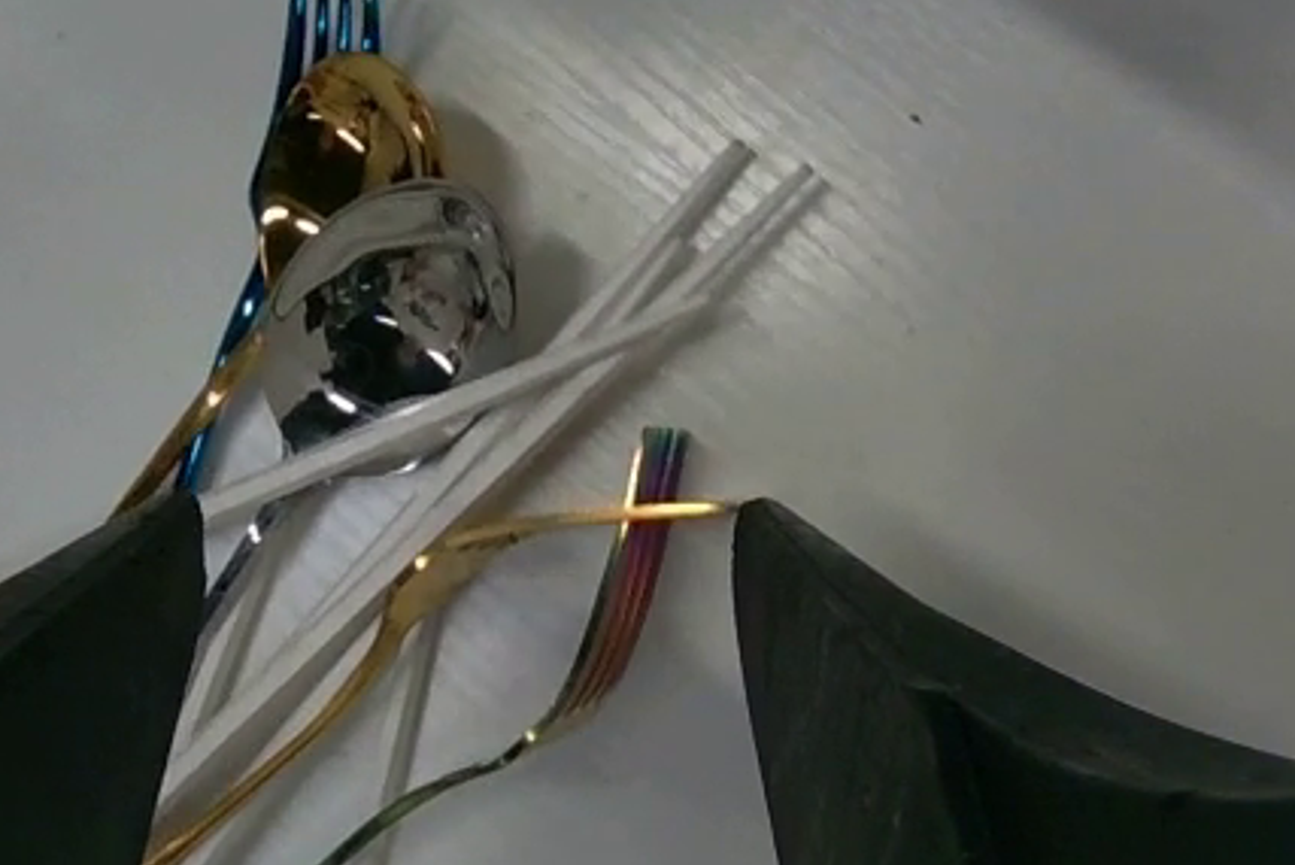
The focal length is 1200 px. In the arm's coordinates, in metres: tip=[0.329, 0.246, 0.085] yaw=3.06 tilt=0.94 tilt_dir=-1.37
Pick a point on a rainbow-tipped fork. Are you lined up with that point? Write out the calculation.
Rainbow-tipped fork: pixel (626, 578)
Going straight down, the gripper lands at: (612, 485)
Gap right in the image ~ 0.005 m
Gap up in the image ~ -0.016 m
Image right, in the arm's axes = (cos(yaw), sin(yaw)) = (cos(3.06), sin(3.06)) = (-0.997, 0.082)
Image up, in the arm's axes = (-sin(yaw), cos(yaw)) = (-0.082, -0.997)
Move = gap right * image right + gap up * image up = 0.005 * (-0.997, 0.082) + (-0.016) * (-0.082, -0.997) = (-0.004, 0.016) m
Target = tip + move = (0.329, 0.246) + (-0.004, 0.016) = (0.325, 0.262) m
Distance to move = sqrt((-0.004)**2 + 0.016**2) = 0.016 m
Lined up (within 0.02 m)? 0.016 < 0.02, so yes
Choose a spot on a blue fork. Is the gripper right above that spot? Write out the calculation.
Blue fork: pixel (322, 7)
Going straight down, the gripper lands at: (612, 485)
Gap right in the image ~ -0.053 m
Gap up in the image ~ 0.088 m
Image right, in the arm's axes = (cos(yaw), sin(yaw)) = (cos(3.06), sin(3.06)) = (-0.997, 0.082)
Image up, in the arm's axes = (-sin(yaw), cos(yaw)) = (-0.082, -0.997)
Move = gap right * image right + gap up * image up = -0.053 * (-0.997, 0.082) + 0.088 * (-0.082, -0.997) = (0.046, -0.092) m
Target = tip + move = (0.329, 0.246) + (0.046, -0.092) = (0.375, 0.154) m
Distance to move = sqrt(0.046**2 + (-0.092)**2) = 0.103 m
Lined up (within 0.02 m)? 0.103 >= 0.02, so no
